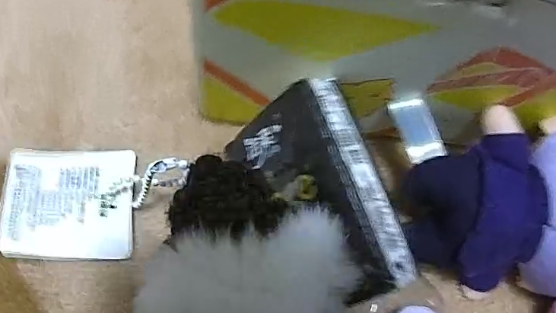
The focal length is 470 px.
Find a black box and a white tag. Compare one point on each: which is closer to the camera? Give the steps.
Black box: at (330, 177), depth ≈ 12.5 cm
White tag: at (66, 203), depth ≈ 16.0 cm
Compare the depths: 12.5 < 16.0
Answer: black box
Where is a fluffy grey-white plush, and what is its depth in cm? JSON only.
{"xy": [246, 298], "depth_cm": 9.1}
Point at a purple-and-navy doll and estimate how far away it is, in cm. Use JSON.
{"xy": [544, 208], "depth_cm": 12.8}
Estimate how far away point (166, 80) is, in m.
0.179
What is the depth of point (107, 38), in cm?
18.4
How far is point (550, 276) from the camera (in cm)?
13.5
